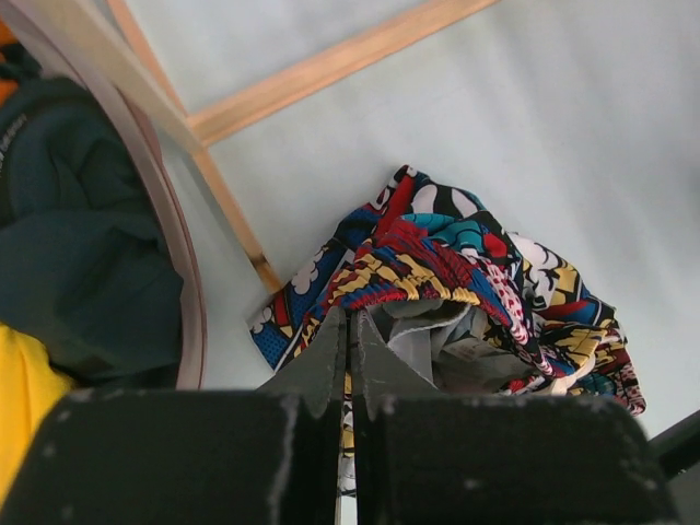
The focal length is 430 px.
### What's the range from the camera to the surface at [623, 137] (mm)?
395 mm

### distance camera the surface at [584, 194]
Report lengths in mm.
391 mm

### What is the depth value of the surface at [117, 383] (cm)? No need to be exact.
27 cm

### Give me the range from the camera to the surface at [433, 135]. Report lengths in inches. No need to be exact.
15 in

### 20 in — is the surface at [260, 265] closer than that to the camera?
yes

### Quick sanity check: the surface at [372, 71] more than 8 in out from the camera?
yes

